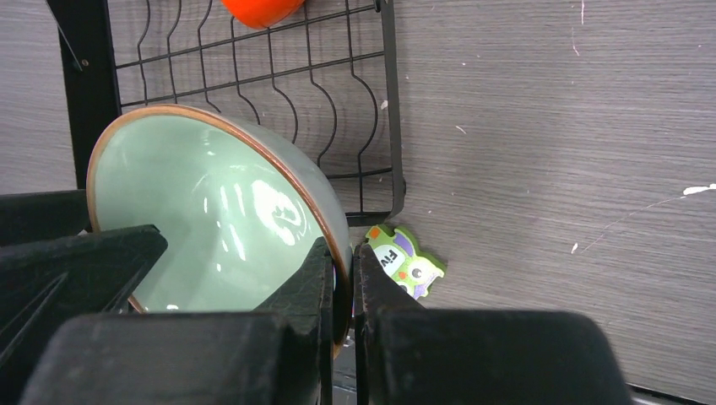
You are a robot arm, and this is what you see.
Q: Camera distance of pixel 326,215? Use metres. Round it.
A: ~0.12 metres
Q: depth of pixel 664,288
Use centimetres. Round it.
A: ~26 centimetres
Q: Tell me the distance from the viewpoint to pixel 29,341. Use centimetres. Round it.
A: ~12 centimetres
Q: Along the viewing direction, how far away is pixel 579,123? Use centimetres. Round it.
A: ~26 centimetres
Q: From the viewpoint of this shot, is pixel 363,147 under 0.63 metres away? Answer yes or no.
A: yes
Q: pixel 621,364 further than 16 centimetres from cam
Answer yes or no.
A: yes
